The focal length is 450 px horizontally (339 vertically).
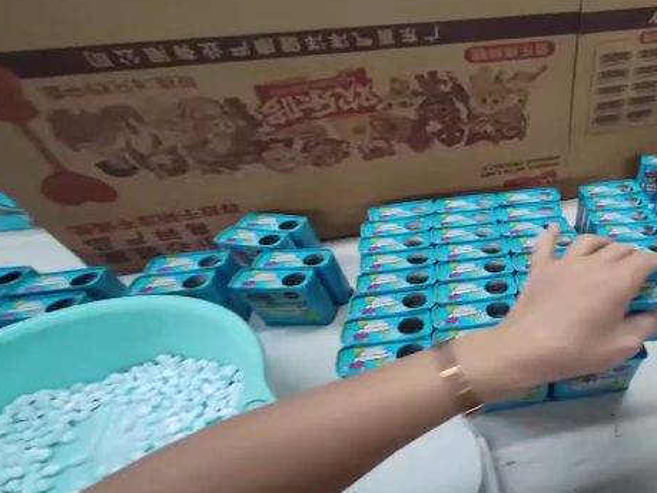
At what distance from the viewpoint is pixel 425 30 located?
0.465 m

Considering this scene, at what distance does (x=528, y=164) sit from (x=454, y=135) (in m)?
0.132

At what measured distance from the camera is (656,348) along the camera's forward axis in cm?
41.6

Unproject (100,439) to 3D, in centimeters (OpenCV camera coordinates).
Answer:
(-19.4, 23.9, 56.2)

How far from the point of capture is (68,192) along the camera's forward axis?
68.8 centimetres

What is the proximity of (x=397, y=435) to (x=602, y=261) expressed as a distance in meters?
0.168

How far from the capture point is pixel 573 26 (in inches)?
17.32

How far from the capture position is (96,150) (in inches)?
24.78

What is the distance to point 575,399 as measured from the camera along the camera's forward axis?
15.94 inches

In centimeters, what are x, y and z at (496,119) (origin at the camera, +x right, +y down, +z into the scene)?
(20.5, -22.0, 54.6)

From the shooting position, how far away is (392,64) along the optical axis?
0.500 metres

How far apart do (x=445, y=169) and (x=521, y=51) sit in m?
0.224

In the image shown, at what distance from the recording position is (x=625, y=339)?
8.86 inches

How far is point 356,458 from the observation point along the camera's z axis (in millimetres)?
237

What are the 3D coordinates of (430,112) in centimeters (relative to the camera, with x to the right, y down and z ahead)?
(11.7, -21.9, 54.6)
